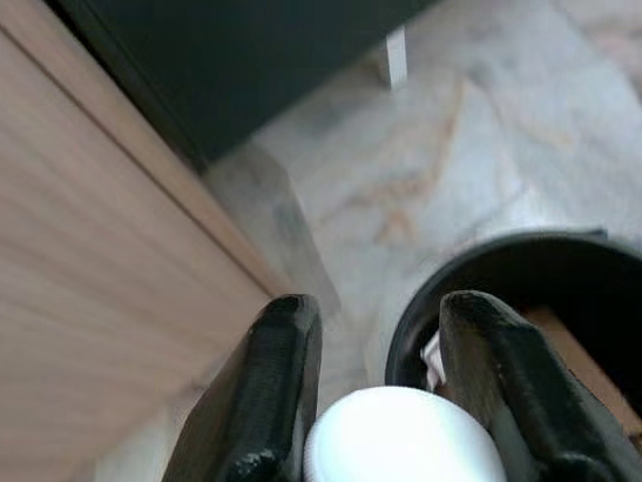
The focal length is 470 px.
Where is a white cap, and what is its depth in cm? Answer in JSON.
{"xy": [405, 477], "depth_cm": 6.1}
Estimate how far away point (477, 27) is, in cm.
88.9
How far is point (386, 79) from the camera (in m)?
0.867
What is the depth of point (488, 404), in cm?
7.0
